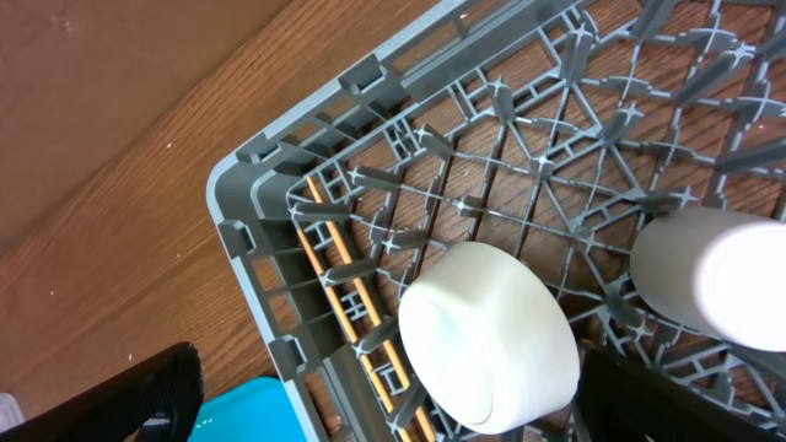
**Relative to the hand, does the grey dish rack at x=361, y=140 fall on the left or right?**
left

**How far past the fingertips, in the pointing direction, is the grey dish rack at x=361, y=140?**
approx. 27.1 cm

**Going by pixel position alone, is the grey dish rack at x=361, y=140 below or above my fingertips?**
above

